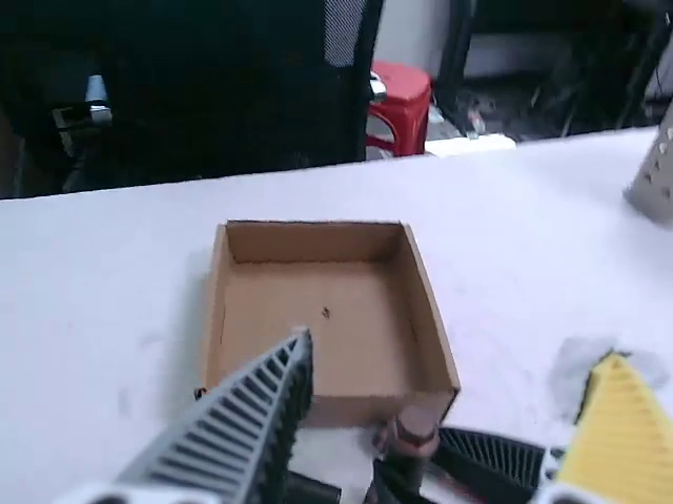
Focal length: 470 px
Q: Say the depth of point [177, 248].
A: About 41.2 centimeters from the camera.
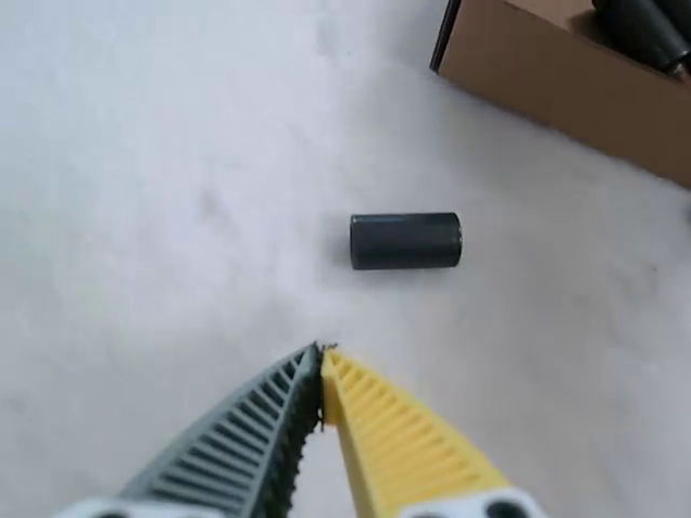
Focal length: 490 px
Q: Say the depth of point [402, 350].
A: About 15.5 centimeters from the camera.
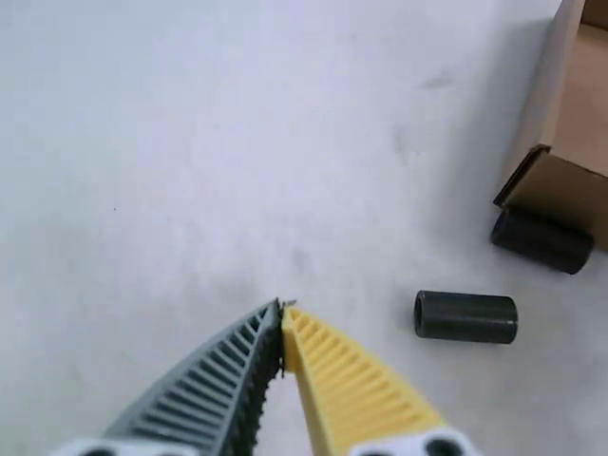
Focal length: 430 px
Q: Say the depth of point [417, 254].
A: About 18.5 centimeters from the camera.
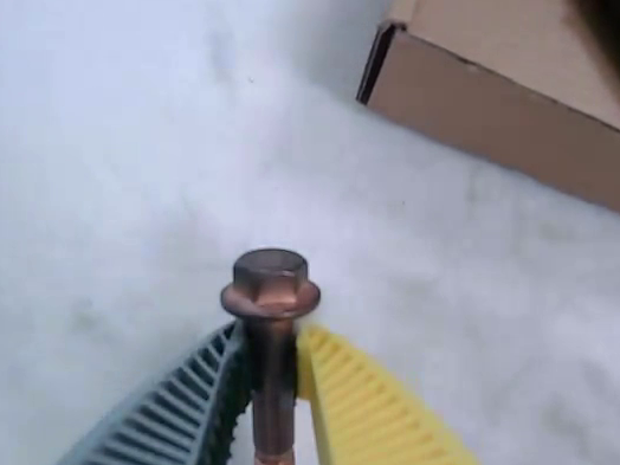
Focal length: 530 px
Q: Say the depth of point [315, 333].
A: About 11.5 centimeters from the camera.
